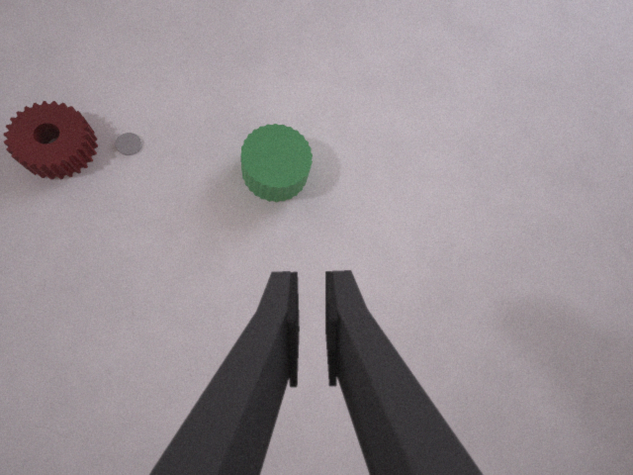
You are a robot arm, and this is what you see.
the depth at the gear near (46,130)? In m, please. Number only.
0.274
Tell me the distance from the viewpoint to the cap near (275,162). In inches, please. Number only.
11.0
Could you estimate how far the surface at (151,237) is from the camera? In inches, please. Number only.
10.8
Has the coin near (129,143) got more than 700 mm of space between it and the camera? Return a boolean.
false
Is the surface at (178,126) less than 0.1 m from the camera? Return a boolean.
false
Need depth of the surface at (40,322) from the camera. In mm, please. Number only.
248
